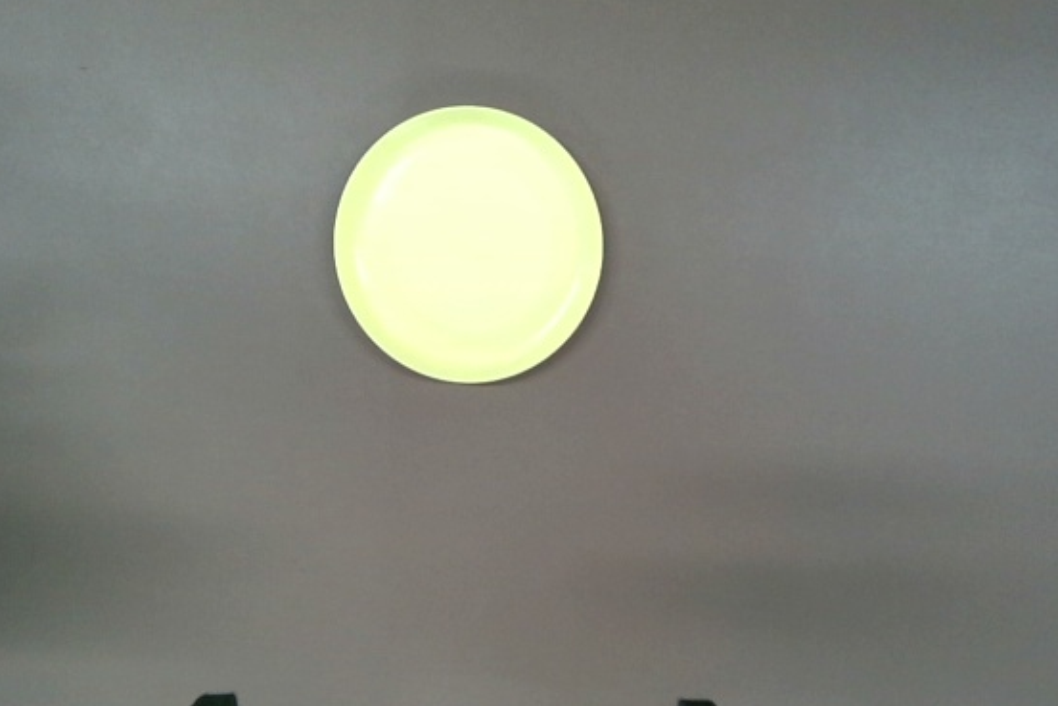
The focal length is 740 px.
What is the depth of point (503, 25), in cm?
49.8
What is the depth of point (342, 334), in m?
0.546
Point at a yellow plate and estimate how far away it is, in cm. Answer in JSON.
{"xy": [468, 244], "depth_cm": 52.3}
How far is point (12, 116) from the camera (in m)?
0.518
